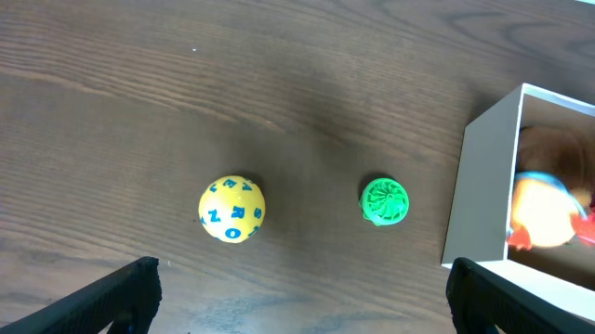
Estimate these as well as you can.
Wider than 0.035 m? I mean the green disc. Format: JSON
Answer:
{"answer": true}
